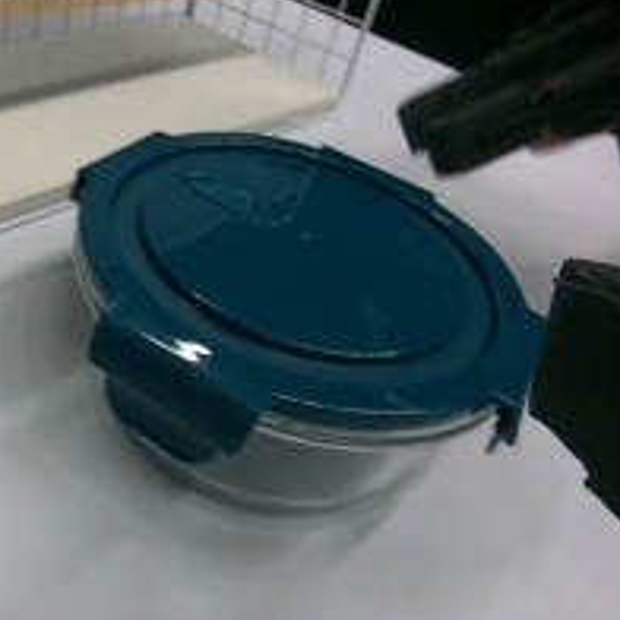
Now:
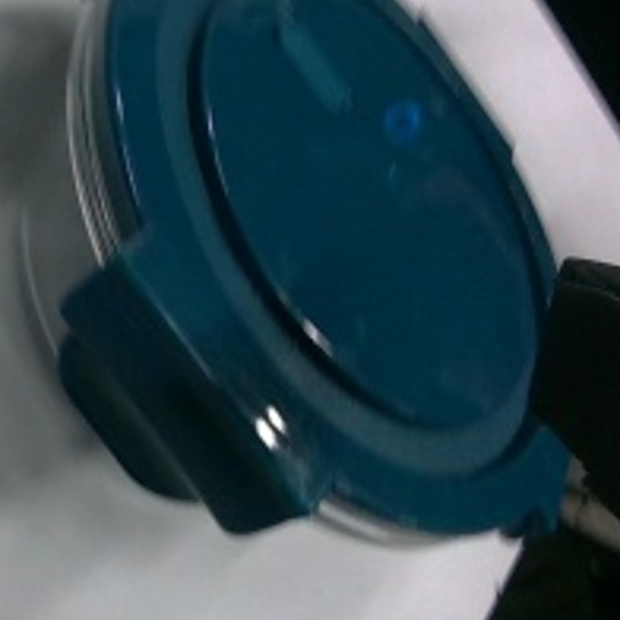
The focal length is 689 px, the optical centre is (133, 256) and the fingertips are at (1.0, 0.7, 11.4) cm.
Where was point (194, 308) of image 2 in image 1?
[157, 323]
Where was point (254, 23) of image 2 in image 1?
[179, 187]
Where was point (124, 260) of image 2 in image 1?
[108, 313]
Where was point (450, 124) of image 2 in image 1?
[356, 194]
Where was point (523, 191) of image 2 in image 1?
[451, 214]
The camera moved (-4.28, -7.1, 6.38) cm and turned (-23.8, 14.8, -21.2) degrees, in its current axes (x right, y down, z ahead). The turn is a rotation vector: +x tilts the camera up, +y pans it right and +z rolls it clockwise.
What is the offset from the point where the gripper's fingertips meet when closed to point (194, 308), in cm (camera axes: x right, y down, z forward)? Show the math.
Match in image 1: (157, 323)
Lens distortion: small
With the camera's turn undone = (157, 323) rotated by (23.8, -14.8, 21.2) degrees = (3, 1)
Parallax in y = 1 - 308 = -307 px
Pixels from centre = 1 - 256 = -255 px
Depth = (focal length * move down - pixels from centre * move ahead) / parallax = (689 * (-7.1) - (-255) * 6.38) / (-307) = (-4891.9 - (-1626.9)) / (-307) = -3265 / (-307) = 10.6 cm
Right of the camera = (x - centre x) * depth / focal length = (194 - 133) * 10.6 / 689 = 0.9 cm
Down from the camera = (y - centre y) * depth / focal length = (308 - 256) * 10.6 / 689 = 0.8 cm
Offset = (right, down, depth) - fingertips = (0.9, 0.8, 10.6) - (1.0, 0.7, 11.4) = (-0.1, 0.1, -0.8) cm
If I closed now, would that point be between the fingertips? yes
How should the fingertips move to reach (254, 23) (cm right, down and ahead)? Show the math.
Match in image 1: (179, 187)
Lens distortion: small
With the camera's turn undone = (179, 187) rotated by (23.8, -14.8, 21.2) degrees = (79, -141)
Parallax in x = 79 - 254 = -175 px
Pixels from centre = 79 - 133 = -54 px
Depth = (focal length * move right - pixels from centre * move ahead) / parallax = (689 * (-4.28) - (-54) * 6.38) / (-175) = (-2948.92 - (-344.52)) / (-175) = -2604.4 / (-175) = 14.9 cm
Right of the camera = (x - centre x) * depth / focal length = (254 - 133) * 14.9 / 689 = 2.6 cm
Down from the camera = (y - centre y) * depth / focal length = (23 - 256) * 14.9 / 689 = -5.0 cm
Offset = (right, down, depth) - fingertips = (2.6, -5.0, 14.9) - (1.0, 0.7, 11.4) = (1.6, -5.7, 3.5) cm
If I closed now, would that point be between the fingertips? no
